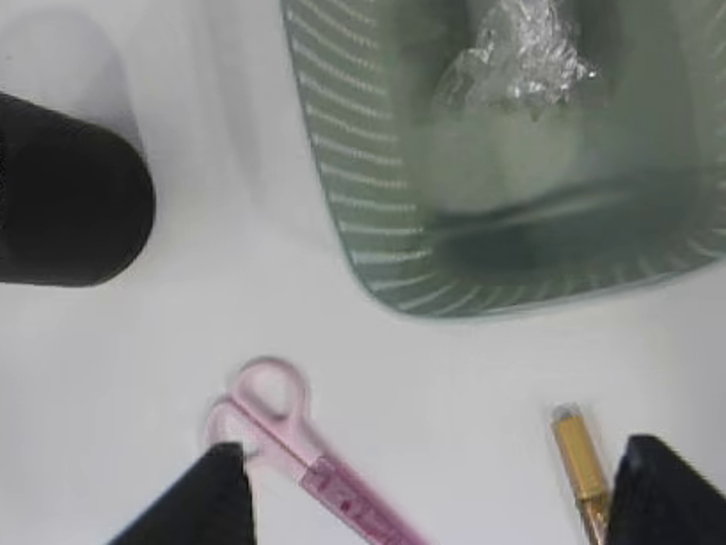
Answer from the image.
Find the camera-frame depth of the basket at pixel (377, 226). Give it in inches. 13.2 inches
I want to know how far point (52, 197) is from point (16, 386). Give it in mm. 130 millimetres
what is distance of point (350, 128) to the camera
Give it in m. 0.344 metres
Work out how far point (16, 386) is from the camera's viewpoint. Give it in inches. 17.5 inches
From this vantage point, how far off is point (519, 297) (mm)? 324 millimetres
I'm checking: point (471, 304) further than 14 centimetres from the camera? yep
